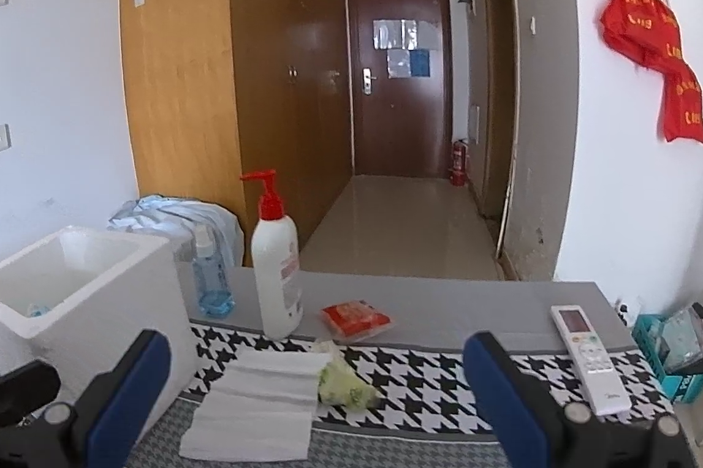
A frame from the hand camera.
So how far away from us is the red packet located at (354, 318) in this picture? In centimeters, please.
43.4
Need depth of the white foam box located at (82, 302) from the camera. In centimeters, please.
23.6
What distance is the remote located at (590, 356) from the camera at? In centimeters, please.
31.9
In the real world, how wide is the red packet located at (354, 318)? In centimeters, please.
7.1
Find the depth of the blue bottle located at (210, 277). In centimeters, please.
47.4
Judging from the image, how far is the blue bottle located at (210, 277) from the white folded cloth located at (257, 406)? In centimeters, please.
19.3
